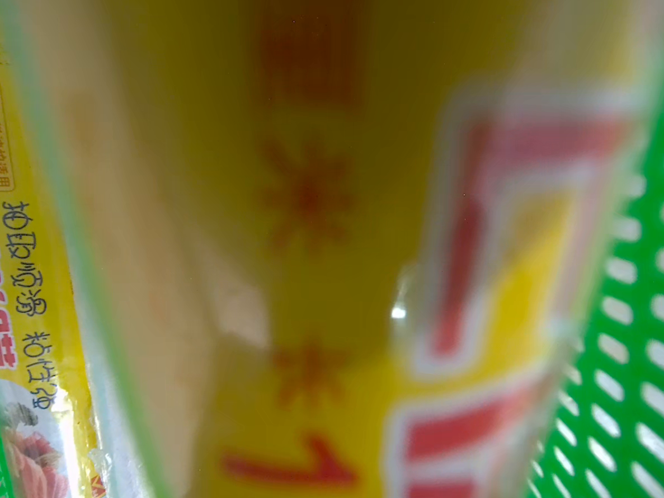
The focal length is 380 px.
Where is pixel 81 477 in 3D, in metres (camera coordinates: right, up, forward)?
(-0.091, -0.078, 0.133)

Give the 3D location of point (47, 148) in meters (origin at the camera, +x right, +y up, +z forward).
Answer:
(-0.084, 0.028, 0.112)

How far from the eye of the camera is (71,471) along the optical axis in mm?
131

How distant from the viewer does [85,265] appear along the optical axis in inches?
4.61

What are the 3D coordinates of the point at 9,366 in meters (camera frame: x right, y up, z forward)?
(-0.108, -0.037, 0.123)

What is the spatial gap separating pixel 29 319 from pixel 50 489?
60mm

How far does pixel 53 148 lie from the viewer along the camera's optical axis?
11.1cm

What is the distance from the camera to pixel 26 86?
109 millimetres

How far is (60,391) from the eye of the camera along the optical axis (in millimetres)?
128

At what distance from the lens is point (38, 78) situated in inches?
4.14

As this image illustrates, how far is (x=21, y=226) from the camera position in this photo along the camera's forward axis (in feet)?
0.39

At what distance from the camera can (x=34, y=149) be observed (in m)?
0.11

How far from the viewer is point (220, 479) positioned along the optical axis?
72mm

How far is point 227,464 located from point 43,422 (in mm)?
97
